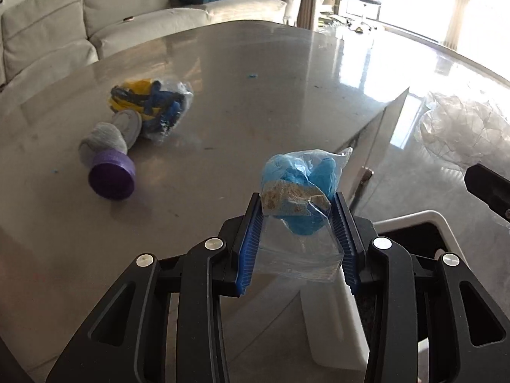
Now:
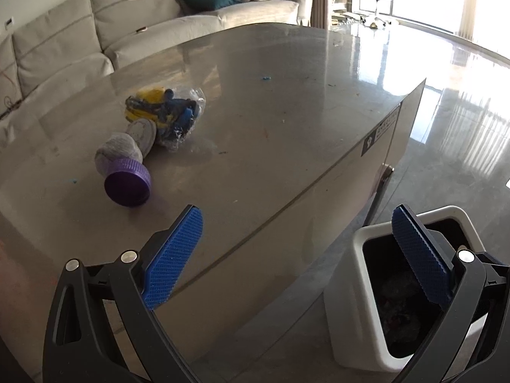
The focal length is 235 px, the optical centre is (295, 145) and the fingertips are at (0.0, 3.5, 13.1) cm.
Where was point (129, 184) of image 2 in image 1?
[114, 176]
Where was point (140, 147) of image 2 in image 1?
[125, 139]
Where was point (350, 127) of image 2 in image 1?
[336, 129]
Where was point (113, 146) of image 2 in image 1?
[99, 136]
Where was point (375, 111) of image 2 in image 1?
[360, 115]
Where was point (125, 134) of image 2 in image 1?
[111, 125]
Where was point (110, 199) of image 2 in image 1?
[93, 191]
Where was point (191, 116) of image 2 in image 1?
[179, 109]
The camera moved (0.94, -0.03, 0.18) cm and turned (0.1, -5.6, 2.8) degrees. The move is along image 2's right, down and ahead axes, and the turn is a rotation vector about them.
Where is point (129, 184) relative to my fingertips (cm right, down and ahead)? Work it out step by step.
In image 1: (114, 176)
Lens distortion: too large to triangulate
Depth by eye ≈ 16.4 cm
Right of the camera ≈ -14.4 cm
Down from the camera ≈ 3.4 cm
From the fingertips = (right, down, depth) - fingertips = (-14.4, 3.4, 16.4) - (0.0, 3.5, 13.1) = (-14.4, -0.1, 3.3) cm
Between the fingers? no
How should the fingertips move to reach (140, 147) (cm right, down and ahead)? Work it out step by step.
In image 1: (125, 139)
Lens distortion: too large to triangulate
Depth by eye ≈ 22.0 cm
Right of the camera ≈ -17.2 cm
Down from the camera ≈ 0.3 cm
From the fingertips = (right, down, depth) - fingertips = (-17.2, 0.3, 22.0) - (0.0, 3.5, 13.1) = (-17.2, -3.2, 8.9) cm
Between the fingers? no
